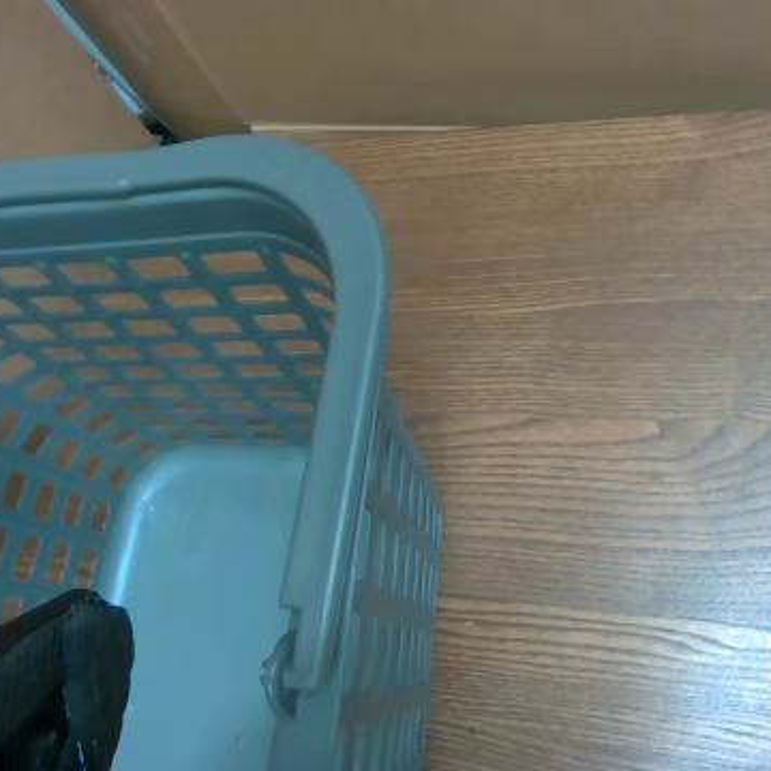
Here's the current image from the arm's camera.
is the grey basket at (58,339) on the gripper's right side
Write 1 for yes and 0 for no.
0
how far forward along the gripper's pointing direction is the grey basket at (58,339) relative to the finger tips
Roughly is fine. Tell me briefly.
Approximately 0.26 m.
